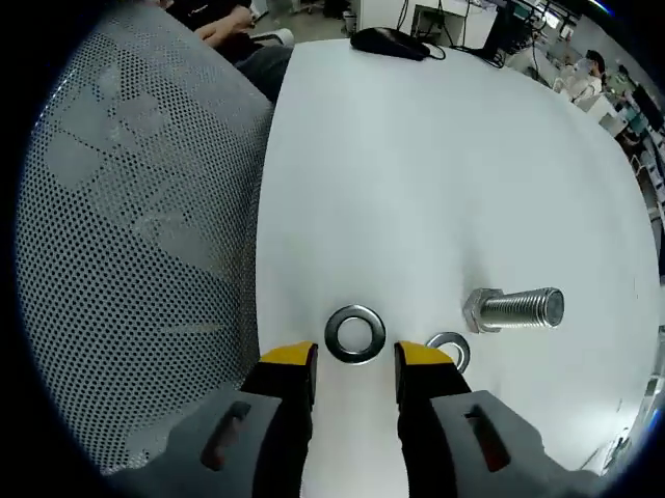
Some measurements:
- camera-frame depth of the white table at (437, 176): 148 mm.
